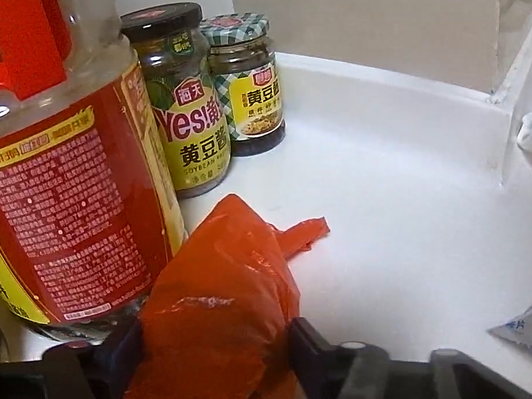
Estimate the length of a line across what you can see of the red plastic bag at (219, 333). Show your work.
Actual size ≈ 4.9 cm
Endpoints: (141, 313), (286, 351)
Size in pixels = √((286 - 141)² + (351 - 313)²) = 150 px
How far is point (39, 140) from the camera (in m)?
0.143
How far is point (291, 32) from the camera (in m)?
0.321
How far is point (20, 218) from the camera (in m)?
0.156
